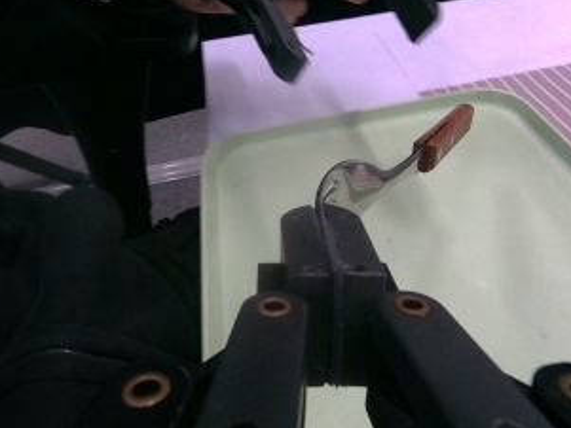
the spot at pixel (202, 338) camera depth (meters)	0.245
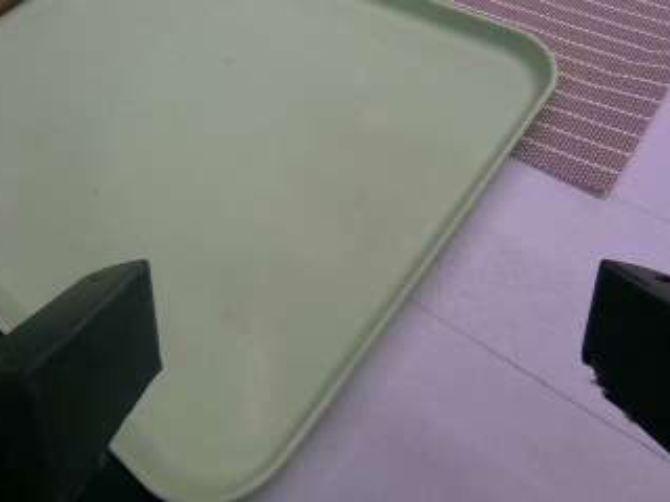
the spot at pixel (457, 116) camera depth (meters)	0.228
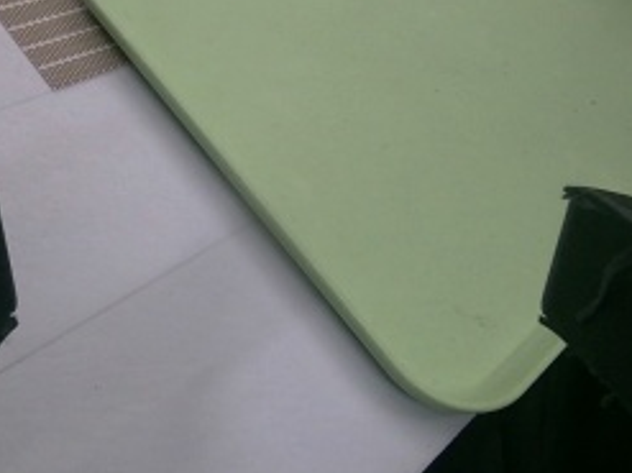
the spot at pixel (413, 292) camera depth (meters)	0.224
